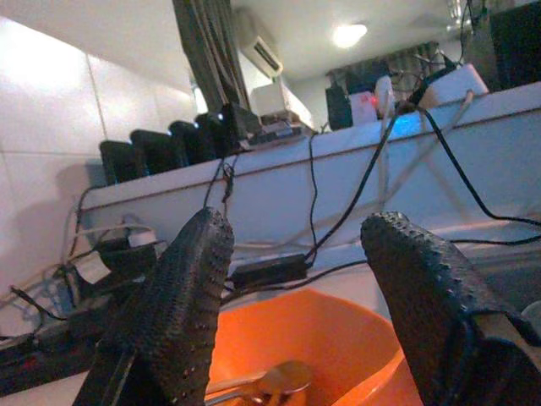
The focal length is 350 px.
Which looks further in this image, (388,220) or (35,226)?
(35,226)

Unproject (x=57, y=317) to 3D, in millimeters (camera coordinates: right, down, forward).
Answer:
(-388, 201, 605)

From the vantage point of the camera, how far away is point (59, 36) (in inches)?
31.18

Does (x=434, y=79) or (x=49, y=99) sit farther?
(x=49, y=99)

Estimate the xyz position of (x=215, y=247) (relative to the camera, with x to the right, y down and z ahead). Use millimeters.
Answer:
(-15, 11, 89)

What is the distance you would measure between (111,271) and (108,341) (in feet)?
1.97

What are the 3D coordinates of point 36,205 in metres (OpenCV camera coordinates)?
(-0.464, 0.001, 0.660)

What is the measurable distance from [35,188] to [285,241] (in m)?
0.50

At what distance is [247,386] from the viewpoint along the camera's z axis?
25.1 centimetres

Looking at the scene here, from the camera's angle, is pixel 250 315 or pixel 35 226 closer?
pixel 250 315

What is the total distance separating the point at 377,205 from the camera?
22.71 inches

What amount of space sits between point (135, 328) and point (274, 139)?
514mm

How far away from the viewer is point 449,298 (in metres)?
0.06

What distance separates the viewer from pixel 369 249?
0.349ft

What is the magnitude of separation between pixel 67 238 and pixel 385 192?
0.64 metres

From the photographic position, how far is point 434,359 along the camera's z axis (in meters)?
0.07

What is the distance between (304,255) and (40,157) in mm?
568

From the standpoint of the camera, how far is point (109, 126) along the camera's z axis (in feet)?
2.91

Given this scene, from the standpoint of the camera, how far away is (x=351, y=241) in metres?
0.60

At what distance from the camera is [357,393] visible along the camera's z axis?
158 millimetres

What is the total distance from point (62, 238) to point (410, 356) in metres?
0.78

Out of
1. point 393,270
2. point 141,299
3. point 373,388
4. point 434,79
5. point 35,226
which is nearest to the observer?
point 141,299

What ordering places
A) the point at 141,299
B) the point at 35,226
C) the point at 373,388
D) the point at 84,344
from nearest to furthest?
the point at 141,299
the point at 373,388
the point at 84,344
the point at 35,226
